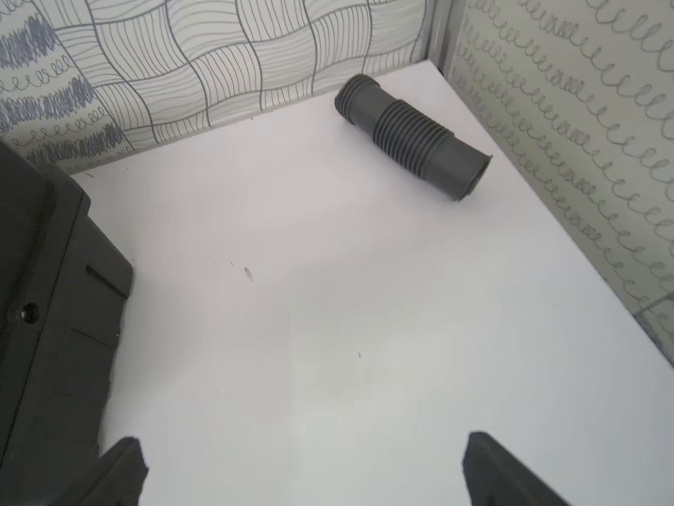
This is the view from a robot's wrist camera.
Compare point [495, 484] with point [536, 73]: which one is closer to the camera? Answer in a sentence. That's point [495, 484].
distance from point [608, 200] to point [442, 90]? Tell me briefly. Close to 0.210 meters.
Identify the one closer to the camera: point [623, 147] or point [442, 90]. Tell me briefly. Going with point [623, 147].
